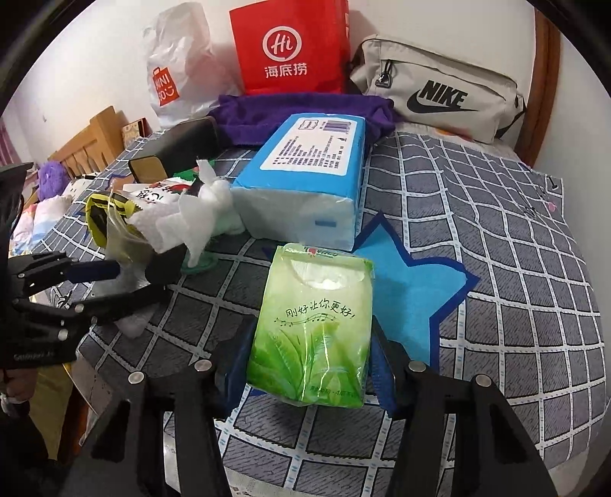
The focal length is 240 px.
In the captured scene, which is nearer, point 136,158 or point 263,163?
point 263,163

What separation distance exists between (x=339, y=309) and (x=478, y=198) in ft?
0.744

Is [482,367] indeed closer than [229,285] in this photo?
Yes

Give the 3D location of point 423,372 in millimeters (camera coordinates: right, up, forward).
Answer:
(40, -40, 70)

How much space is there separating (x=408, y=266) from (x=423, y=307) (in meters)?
0.036

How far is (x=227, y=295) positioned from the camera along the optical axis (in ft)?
0.532

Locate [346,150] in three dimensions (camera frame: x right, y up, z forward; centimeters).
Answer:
(2.9, 8.7, 17.2)

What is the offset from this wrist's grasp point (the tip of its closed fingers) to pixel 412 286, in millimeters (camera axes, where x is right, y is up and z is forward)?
(69, 18, 22)

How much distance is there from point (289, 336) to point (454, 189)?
0.235 metres

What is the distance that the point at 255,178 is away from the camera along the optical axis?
0.157 meters

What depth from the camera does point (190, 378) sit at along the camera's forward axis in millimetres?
66

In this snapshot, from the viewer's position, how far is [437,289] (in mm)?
144

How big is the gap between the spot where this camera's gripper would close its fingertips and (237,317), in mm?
56

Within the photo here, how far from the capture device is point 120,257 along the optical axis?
0.470 feet

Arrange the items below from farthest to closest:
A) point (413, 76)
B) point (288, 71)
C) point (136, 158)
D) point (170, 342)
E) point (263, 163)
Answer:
point (288, 71) → point (413, 76) → point (136, 158) → point (263, 163) → point (170, 342)

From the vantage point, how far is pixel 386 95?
0.348 m

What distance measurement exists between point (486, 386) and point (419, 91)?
45.5 centimetres

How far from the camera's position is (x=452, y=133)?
1.132 ft

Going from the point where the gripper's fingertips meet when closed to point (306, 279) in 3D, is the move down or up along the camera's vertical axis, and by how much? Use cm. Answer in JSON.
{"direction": "up", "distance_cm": 2.7}

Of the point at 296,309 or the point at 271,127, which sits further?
the point at 271,127

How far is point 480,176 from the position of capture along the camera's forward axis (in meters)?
0.252

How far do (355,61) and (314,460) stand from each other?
0.618 m

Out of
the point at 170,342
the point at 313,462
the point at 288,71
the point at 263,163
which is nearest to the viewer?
the point at 313,462

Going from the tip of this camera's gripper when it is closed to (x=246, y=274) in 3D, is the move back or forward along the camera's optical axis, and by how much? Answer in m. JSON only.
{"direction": "forward", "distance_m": 0.041}

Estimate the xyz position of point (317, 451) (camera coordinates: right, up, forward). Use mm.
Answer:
(4, -101, 94)

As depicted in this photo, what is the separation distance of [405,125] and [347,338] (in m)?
0.414

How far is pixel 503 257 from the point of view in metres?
0.163
